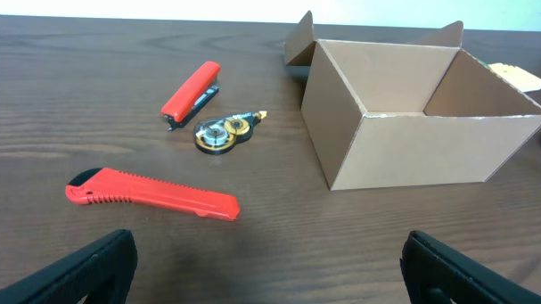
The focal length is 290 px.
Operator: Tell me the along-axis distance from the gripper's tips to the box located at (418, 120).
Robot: 0.152 m
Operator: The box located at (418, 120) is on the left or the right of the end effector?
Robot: Right
